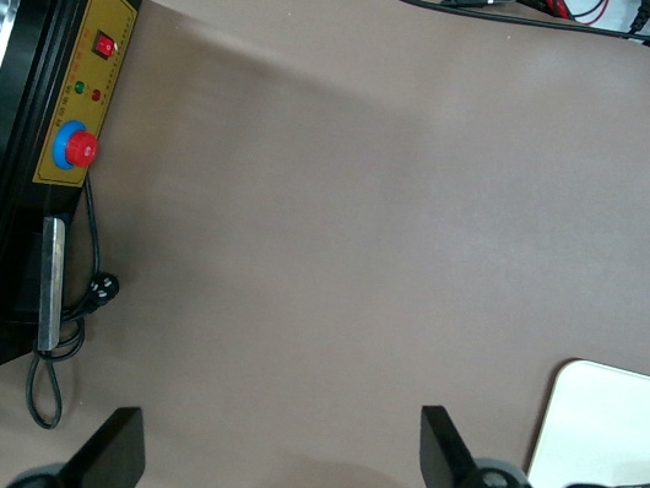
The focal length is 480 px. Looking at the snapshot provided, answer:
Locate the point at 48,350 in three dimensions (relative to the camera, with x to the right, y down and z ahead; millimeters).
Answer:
(-303, 116, 527)

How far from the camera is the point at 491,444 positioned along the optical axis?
0.605 meters

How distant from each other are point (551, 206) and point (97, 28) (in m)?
0.538

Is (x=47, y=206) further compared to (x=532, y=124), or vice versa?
(x=532, y=124)

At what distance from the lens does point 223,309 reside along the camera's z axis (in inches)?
23.10

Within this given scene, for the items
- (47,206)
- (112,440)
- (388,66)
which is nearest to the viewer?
(112,440)

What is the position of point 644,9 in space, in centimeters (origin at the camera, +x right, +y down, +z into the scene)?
(37.7, -27.7, 54.8)

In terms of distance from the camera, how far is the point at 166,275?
583 millimetres

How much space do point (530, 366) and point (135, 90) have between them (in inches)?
23.15

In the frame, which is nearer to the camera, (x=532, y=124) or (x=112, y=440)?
(x=112, y=440)

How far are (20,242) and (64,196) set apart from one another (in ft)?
0.255

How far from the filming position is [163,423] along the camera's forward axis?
597 mm

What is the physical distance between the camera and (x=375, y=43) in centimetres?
56.3

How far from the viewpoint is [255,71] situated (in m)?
0.568

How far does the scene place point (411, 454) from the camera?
617 mm

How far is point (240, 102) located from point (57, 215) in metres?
0.238

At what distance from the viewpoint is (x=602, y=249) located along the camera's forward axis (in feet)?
1.906

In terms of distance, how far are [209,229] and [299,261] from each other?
11.6cm

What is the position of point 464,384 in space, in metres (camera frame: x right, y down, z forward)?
(0.175, 0.177, 0.592)

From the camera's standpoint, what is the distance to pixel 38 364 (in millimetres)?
590

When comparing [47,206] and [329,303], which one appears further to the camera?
[329,303]

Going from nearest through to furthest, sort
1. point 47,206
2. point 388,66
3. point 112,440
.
point 112,440, point 47,206, point 388,66

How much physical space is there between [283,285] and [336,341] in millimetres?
96
